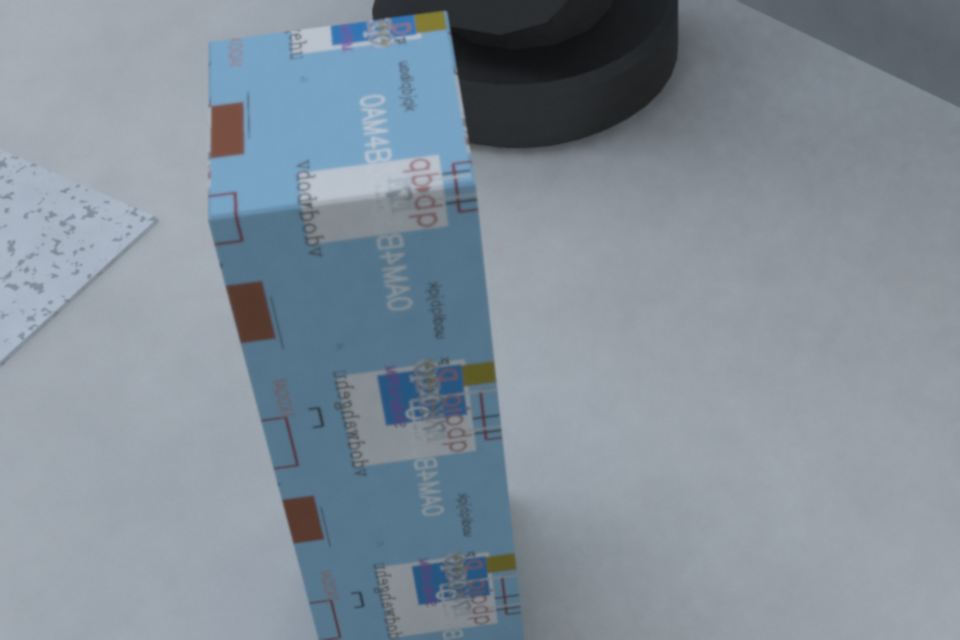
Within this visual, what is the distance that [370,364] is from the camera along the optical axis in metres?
0.443

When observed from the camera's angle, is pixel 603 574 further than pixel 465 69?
No

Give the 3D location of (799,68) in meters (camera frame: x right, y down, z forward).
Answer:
(0.145, -0.114, 0.758)

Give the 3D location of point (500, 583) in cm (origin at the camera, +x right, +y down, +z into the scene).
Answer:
(0.6, 8.2, 52.0)

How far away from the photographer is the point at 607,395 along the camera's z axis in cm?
63.1

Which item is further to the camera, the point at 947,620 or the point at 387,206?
the point at 947,620

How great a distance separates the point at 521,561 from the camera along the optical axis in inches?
22.87

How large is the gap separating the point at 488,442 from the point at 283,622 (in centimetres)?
13.9

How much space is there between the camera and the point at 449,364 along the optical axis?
0.447 m

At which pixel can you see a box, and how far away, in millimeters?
(367,322), 432 millimeters

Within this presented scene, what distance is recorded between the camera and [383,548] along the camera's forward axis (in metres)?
0.501

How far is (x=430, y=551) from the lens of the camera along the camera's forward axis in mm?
505

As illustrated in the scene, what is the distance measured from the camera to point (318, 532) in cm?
49.2

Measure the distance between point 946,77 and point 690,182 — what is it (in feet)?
0.495

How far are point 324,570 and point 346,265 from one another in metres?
0.126

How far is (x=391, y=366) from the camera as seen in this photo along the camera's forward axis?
1.459ft

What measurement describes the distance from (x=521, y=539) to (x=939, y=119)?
283 millimetres

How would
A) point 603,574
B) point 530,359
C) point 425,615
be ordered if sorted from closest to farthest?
point 425,615
point 603,574
point 530,359
